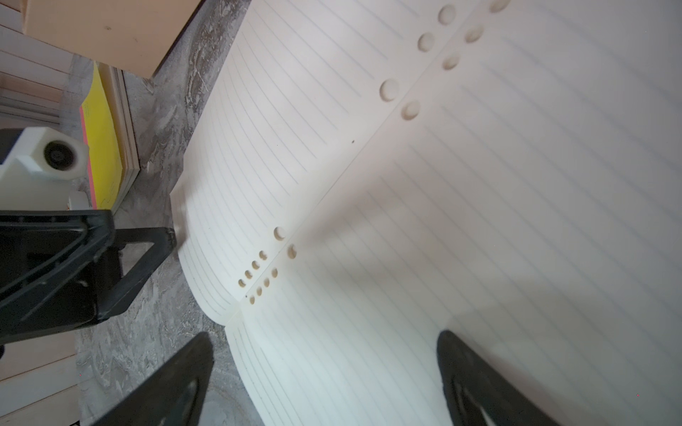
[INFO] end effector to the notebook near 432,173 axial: 3.2 centimeters
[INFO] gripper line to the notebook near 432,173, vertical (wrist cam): Up: 5.6 centimeters
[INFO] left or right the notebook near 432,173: Right
